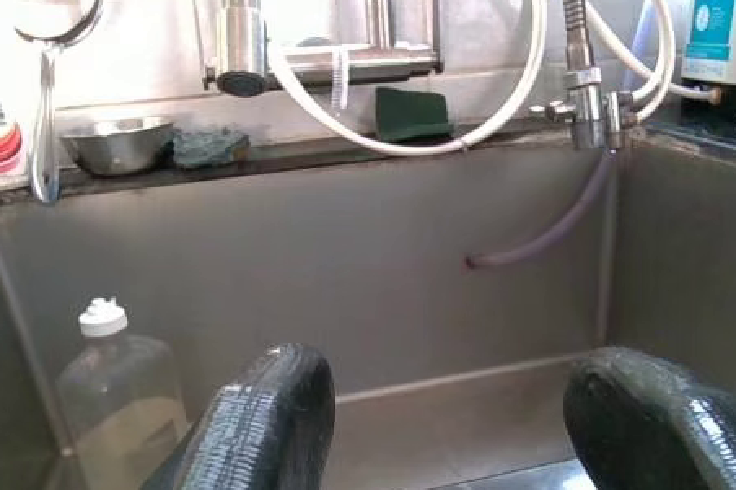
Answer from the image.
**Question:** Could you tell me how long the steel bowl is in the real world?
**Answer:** approximately 7.1 cm

